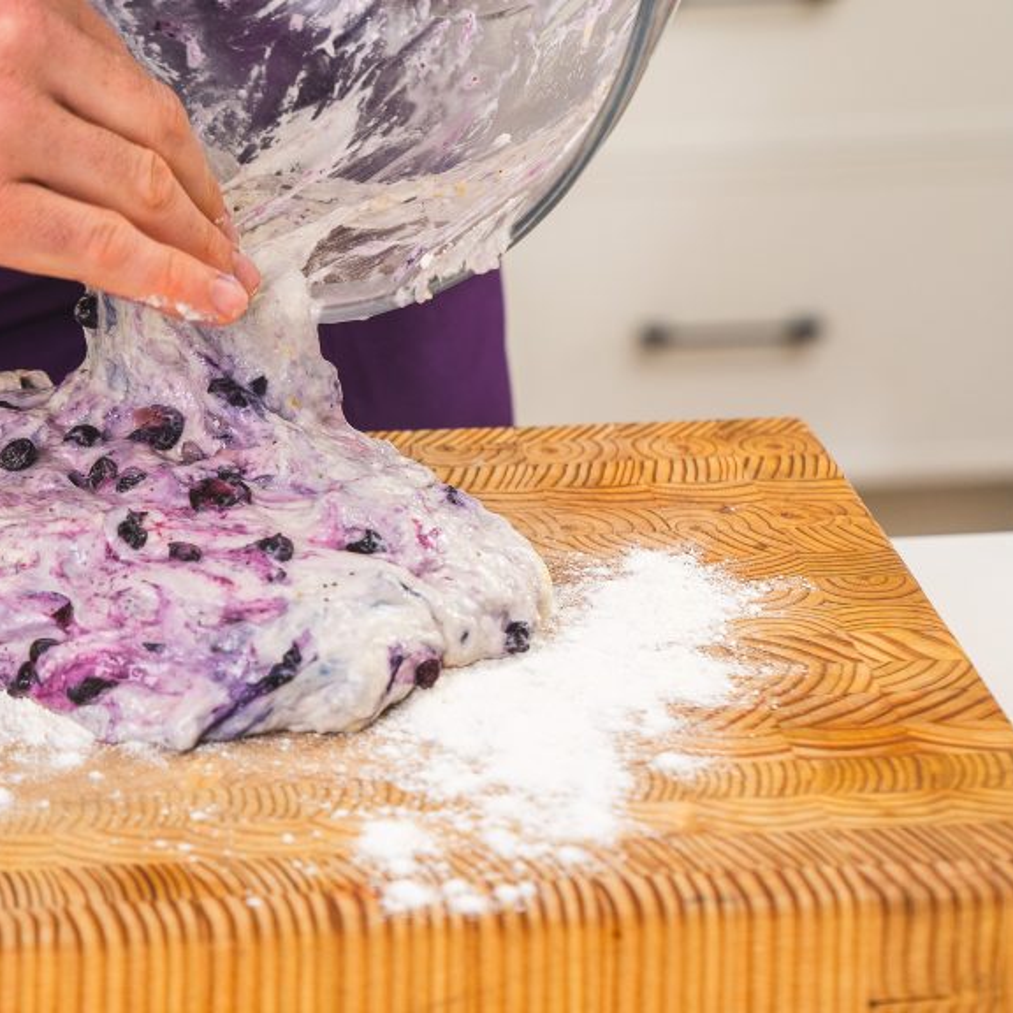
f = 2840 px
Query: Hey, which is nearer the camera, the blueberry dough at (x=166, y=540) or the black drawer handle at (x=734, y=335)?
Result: The blueberry dough is closer to the camera.
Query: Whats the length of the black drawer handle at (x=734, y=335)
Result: About 122 mm, I think.
